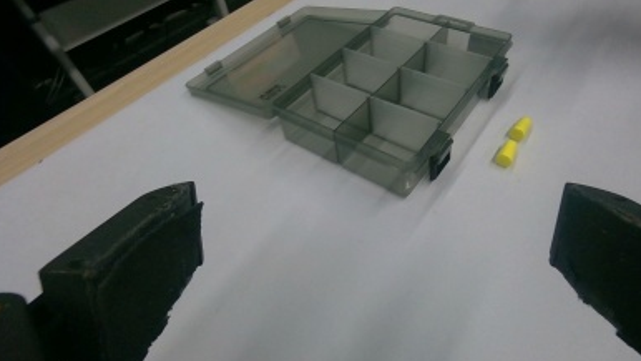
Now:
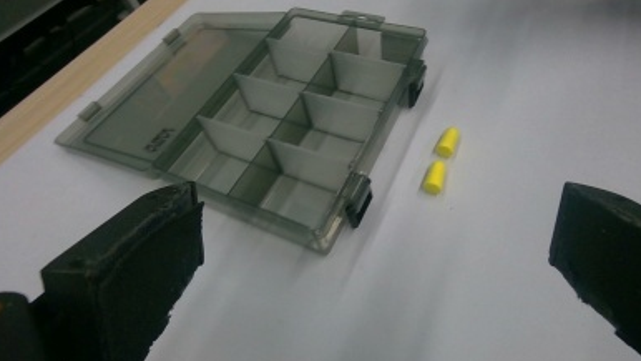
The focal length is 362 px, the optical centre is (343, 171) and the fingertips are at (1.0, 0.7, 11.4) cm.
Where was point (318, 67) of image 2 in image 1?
[413, 53]
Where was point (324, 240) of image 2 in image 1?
[408, 182]
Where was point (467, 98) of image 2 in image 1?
[541, 98]
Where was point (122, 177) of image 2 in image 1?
[235, 118]
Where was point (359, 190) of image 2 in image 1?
[442, 147]
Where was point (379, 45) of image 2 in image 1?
[466, 45]
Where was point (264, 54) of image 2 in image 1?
[366, 39]
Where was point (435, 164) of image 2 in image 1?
[507, 143]
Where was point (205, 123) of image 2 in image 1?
[315, 82]
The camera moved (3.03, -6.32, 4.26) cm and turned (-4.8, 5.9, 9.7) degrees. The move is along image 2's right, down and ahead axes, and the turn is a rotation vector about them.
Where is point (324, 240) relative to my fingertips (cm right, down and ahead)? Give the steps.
Match in image 1: (408, 182)
Lens distortion: small
Corrected for the turn = (408, 182) rotated by (4.8, -5.9, -9.7) degrees = (369, 144)
Parallax in y = 144 - 240 = -96 px
Pixels from centre = 144 - 171 = -27 px
Depth = (focal length · move down - pixels from centre · move ahead) / parallax = (362 · (-6.32) - (-27) · 4.26) / (-96) = (-2287.84 - (-115.02)) / (-96) = -2172.82 / (-96) = 22.6 cm
Right of the camera = (x - centre x) · depth / focal length = (324 - 343) · 22.6 / 362 = -1.2 cm
Down from the camera = (y - centre y) · depth / focal length = (240 - 171) · 22.6 / 362 = 4.3 cm
Offset = (right, down, depth) - fingertips = (-1.2, 4.3, 22.6) - (1.0, 0.7, 11.4) = (-2.2, 3.6, 11.2) cm
Between the fingers? no
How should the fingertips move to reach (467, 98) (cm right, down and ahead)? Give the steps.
Match in image 1: (541, 98)
Lens distortion: small
Corrected for the turn = (541, 98) rotated by (4.8, -5.9, -9.7) degrees = (482, 41)
Parallax in y = 41 - 98 = -57 px
Pixels from centre = 41 - 171 = -130 px
Depth = (focal length · move down - pixels from centre · move ahead) / parallax = (362 · (-6.32) - (-130) · 4.26) / (-57) = (-2287.84 - (-553.8)) / (-57) = -1734.04 / (-57) = 30.4 cm
Right of the camera = (x - centre x) · depth / focal length = (467 - 343) · 30.4 / 362 = 10.4 cm
Down from the camera = (y - centre y) · depth / focal length = (98 - 171) · 30.4 / 362 = -6.1 cm
Offset = (right, down, depth) - fingertips = (10.4, -6.1, 30.4) - (1.0, 0.7, 11.4) = (9.4, -6.8, 19.0) cm
Between the fingers? no
